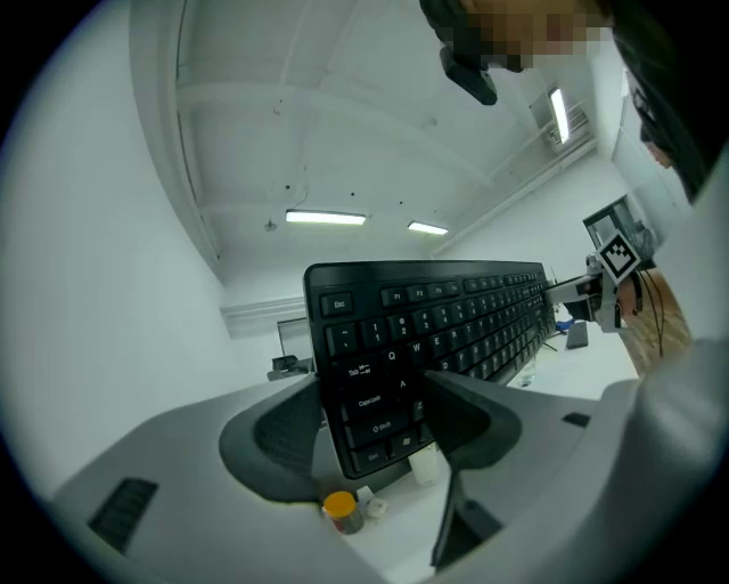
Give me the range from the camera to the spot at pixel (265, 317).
2.92 meters
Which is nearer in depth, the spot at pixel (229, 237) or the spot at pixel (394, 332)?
the spot at pixel (394, 332)
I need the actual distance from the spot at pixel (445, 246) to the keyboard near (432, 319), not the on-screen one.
5.11 meters
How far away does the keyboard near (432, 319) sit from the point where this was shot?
0.11 meters
